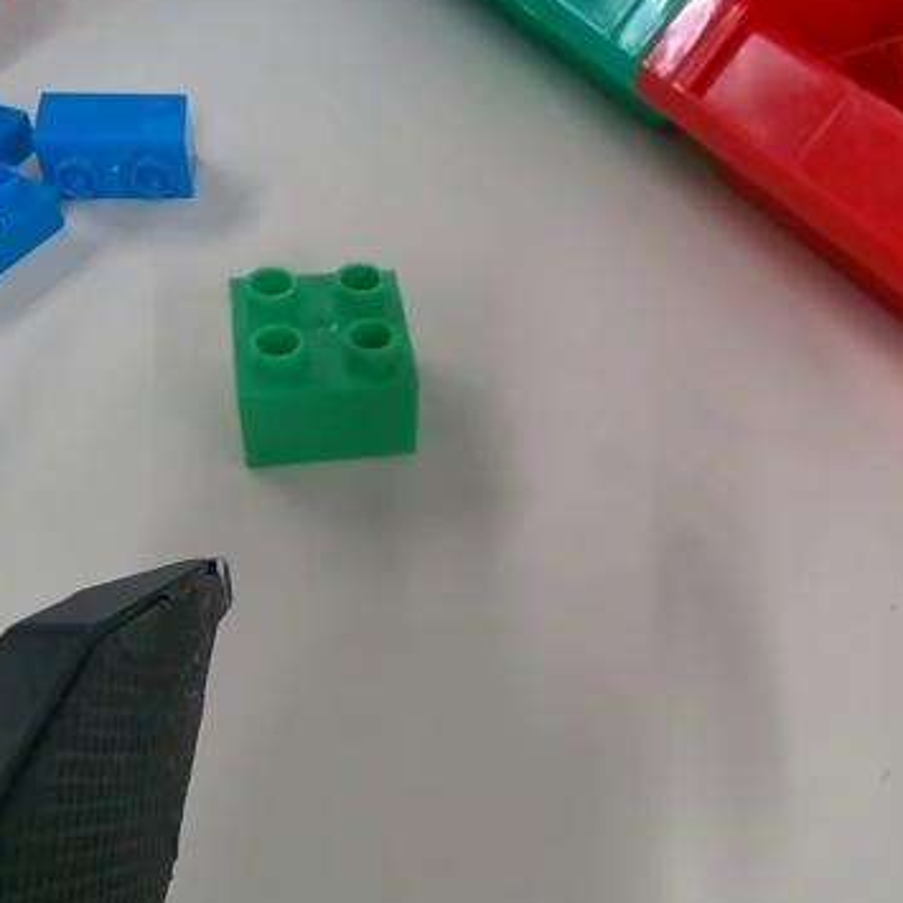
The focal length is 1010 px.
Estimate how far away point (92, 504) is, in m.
0.175
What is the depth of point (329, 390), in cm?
17.3
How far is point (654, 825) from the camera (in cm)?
14.9
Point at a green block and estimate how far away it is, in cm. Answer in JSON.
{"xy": [321, 359], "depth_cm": 17.7}
